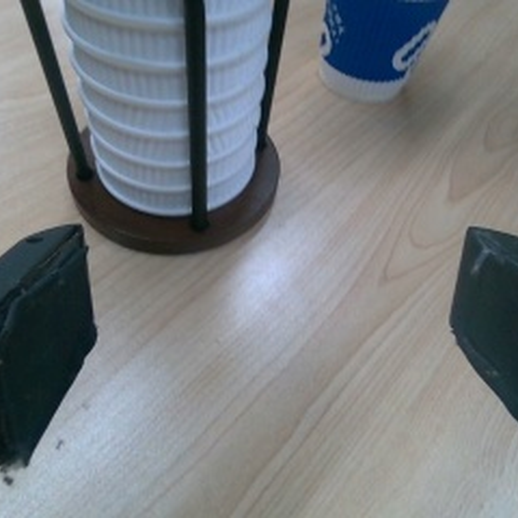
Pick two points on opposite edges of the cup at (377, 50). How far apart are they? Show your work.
True size: about 6.0 cm
Endpoints: (320, 50), (421, 50)
Size in pixels = 421 - 320 = 101 px
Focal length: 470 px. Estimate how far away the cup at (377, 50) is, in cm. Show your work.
Depth = focal length * true size / size in pixels = 470 * 6.0 / 101 = 27.9 cm
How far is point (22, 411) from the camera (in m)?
0.075
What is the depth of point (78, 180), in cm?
22.7
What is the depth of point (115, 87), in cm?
16.7
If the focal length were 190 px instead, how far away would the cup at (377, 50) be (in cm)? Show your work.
Depth = focal length * true size / size in pixels = 190 * 6.0 / 101 = 11.3 cm
